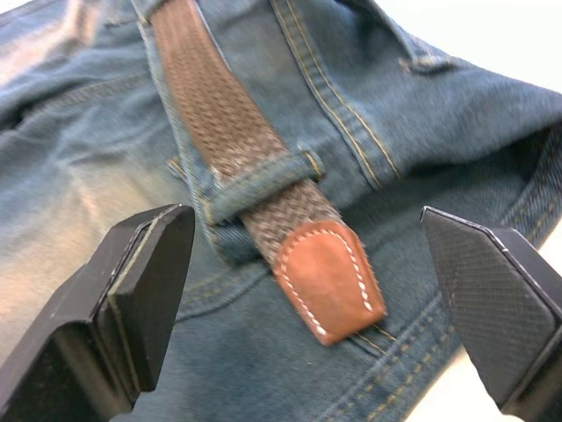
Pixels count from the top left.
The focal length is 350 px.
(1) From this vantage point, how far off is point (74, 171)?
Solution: Around 20.4 cm.
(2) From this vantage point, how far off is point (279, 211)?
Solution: Around 12.7 cm.
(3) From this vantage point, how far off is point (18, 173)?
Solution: Around 21.7 cm.
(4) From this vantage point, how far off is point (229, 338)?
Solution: Around 12.2 cm.
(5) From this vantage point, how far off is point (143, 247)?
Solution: Around 7.2 cm.
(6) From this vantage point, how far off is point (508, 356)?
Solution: Around 6.9 cm.
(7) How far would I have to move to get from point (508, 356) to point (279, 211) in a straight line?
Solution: Around 8.0 cm.
